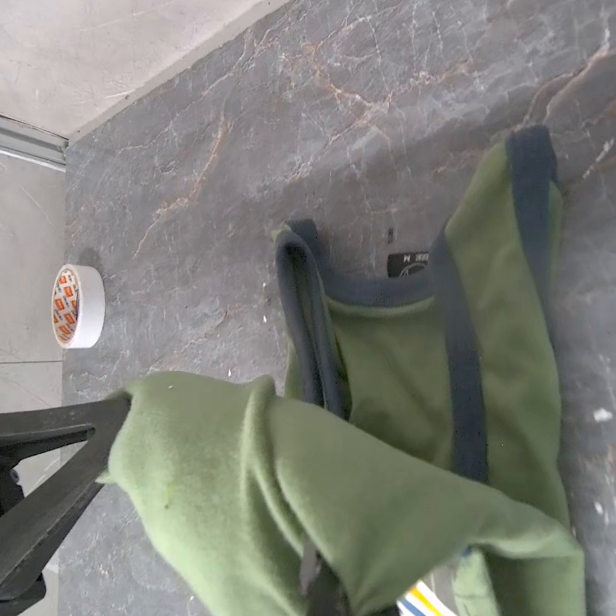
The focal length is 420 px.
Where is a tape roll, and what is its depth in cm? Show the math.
Position in the image: (78, 300)
Edge pixels: (78, 265), (78, 348)
Apparent size = 348 - 265 = 83 px
Physical size ≈ 8.7 cm
Distance from the camera = focal length * physical size / apparent size = 420 * 8.7 / 83 = 44.0 cm
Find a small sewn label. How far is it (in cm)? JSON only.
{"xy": [406, 263], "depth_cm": 24.7}
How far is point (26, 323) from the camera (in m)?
0.588
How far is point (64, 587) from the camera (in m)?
0.532
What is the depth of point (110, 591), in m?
0.458
